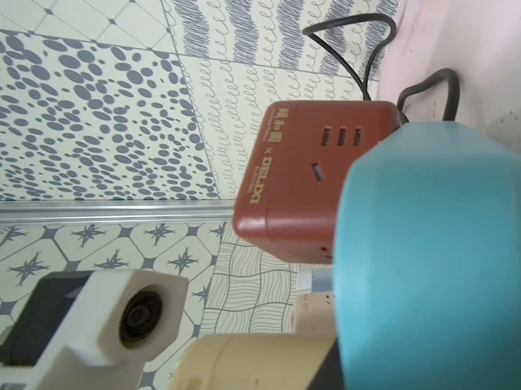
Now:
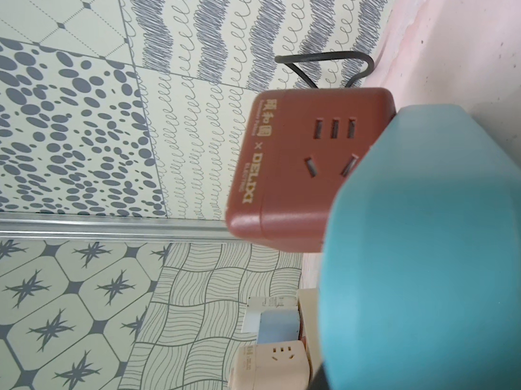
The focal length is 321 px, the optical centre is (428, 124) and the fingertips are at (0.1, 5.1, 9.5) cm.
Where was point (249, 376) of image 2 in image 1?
[307, 316]
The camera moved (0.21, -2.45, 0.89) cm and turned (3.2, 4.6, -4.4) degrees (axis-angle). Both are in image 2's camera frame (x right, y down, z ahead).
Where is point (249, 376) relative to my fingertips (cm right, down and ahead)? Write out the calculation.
Same point in image 1: (307, 316)
Lens distortion: small
Without the rotation = (307, 316) rotated by (-3.2, -4.6, 4.4) degrees = (255, 337)
Disparity in y = 337 − 376 = -39 px
Pixels from centre = 337 − 124 = 213 px
Depth = (focal length × move down − pixels from centre × move ahead) ÷ disparity = (321 × (-2.45) − 213 × 0.89) ÷ (-39) = (-786.45 − 189.57) ÷ (-39) = -976.02 ÷ (-39) = 25.0 cm
Right of the camera ≈ -14.1 cm
Down from the camera ≈ 18.4 cm
From the fingertips = (right, down, depth) − fingertips = (-14.1, 18.4, 25.0) − (0.1, 5.1, 9.5) = (-14.2, 13.3, 15.5) cm
Between the fingers? no
